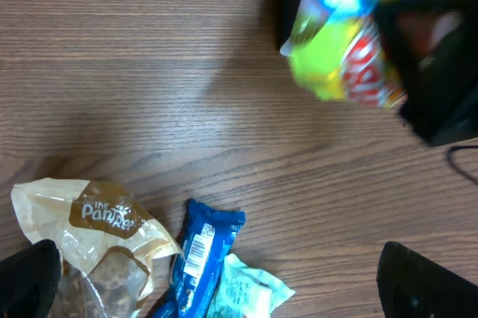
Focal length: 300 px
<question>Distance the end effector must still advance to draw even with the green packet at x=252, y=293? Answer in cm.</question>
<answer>Something like 12.5 cm.</answer>
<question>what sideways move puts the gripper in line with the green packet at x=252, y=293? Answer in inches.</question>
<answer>1.4 in to the right to line up with the green packet at x=252, y=293.</answer>
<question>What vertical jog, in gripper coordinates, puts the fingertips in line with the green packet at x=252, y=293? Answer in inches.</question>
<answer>In the tool frame, the vertical correction needed to align with the green packet at x=252, y=293 is 6.8 in down.</answer>
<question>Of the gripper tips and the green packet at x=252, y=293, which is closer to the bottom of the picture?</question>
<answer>The green packet at x=252, y=293 is nearer the bottom of the picture than the gripper tips.</answer>
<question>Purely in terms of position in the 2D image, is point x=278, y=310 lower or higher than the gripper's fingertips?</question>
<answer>Point x=278, y=310 is lower in the 2D image.</answer>
